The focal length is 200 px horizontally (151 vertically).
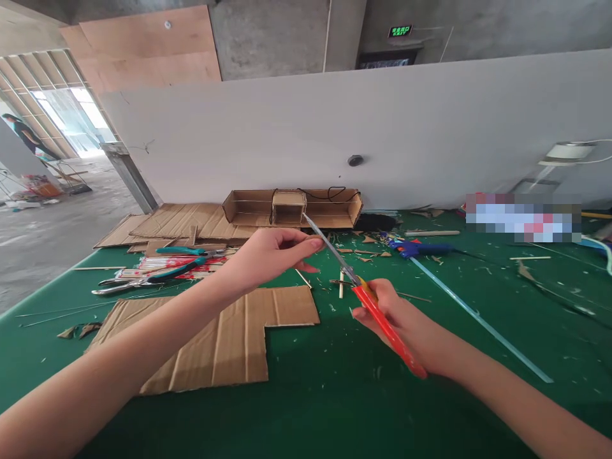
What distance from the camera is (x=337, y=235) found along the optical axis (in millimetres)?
525

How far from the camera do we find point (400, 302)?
24.9 centimetres

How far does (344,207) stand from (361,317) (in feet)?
1.34

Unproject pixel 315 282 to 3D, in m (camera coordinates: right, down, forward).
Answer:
(0.015, 0.127, 0.369)

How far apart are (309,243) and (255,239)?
6.1 centimetres

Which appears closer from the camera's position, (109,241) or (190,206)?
(109,241)

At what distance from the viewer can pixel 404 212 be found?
2.117ft

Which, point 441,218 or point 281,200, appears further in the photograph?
point 441,218

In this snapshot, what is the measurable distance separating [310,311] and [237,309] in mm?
112

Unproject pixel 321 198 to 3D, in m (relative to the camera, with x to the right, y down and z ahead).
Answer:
(0.035, -0.096, 0.492)

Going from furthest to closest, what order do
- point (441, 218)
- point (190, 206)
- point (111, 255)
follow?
point (441, 218) → point (190, 206) → point (111, 255)

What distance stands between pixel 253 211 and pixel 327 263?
254mm

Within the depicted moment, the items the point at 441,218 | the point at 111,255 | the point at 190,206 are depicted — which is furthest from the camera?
the point at 441,218

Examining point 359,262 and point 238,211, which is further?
point 238,211

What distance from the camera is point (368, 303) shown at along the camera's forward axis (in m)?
0.22

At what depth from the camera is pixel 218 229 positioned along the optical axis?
47.0 centimetres

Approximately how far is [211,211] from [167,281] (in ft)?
0.91

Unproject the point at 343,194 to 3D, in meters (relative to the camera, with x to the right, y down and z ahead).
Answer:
(0.083, -0.108, 0.491)

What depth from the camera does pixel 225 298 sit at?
0.589 feet

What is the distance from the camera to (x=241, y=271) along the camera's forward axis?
0.598 feet

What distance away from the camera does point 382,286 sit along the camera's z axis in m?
0.27

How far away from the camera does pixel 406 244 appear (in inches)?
18.21

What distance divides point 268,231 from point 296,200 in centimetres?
26.0
